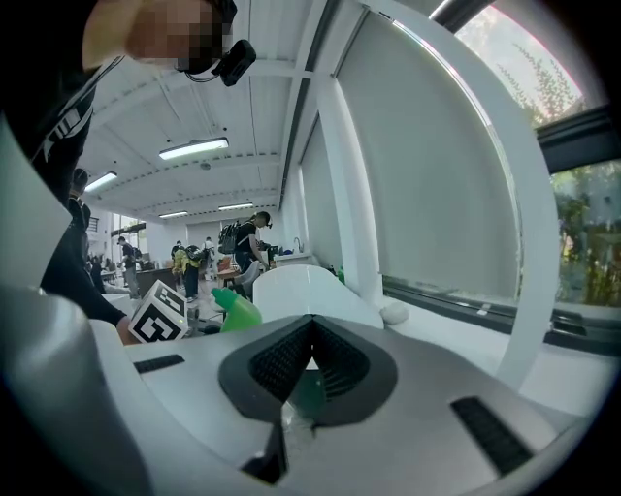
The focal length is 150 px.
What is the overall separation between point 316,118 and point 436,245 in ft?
6.637

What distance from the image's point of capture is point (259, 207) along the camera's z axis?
4.532m

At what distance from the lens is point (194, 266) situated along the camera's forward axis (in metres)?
2.641

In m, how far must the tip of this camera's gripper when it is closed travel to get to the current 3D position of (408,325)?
0.766

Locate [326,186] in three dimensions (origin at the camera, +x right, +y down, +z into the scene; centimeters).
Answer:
(16.6, -70.1, 166.3)

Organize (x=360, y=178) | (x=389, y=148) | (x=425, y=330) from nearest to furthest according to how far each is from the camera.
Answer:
1. (x=425, y=330)
2. (x=389, y=148)
3. (x=360, y=178)

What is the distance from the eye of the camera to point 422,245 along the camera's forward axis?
61.7cm

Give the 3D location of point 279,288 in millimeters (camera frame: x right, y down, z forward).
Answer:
(-268, 352, 1162)

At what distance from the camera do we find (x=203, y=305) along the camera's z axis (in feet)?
7.384

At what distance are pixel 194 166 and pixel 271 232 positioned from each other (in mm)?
2774

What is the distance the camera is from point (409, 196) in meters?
0.648

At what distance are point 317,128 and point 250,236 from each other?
1701 mm

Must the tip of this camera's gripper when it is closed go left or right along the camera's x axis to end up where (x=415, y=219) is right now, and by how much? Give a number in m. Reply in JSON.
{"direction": "right", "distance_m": 0.523}

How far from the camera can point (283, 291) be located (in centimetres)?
112.6

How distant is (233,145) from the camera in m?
2.199

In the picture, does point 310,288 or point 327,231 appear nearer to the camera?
point 310,288

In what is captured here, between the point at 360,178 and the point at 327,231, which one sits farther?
the point at 327,231

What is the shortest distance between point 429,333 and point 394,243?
20.20 inches

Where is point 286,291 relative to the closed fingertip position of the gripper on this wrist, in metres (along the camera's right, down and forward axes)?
(-0.201, 0.316, 1.034)

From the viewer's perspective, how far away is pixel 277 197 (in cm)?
446.2

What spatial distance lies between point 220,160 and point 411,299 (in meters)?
3.677

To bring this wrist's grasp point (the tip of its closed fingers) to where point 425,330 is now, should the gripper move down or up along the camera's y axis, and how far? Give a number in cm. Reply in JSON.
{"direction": "down", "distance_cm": 33.7}

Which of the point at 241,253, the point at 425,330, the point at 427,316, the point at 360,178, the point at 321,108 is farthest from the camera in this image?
the point at 241,253

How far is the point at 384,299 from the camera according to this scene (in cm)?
94.6

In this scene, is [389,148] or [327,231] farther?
[327,231]

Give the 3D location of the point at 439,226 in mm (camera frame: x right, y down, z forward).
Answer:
(552, -84, 520)

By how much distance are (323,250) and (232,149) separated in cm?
254.8
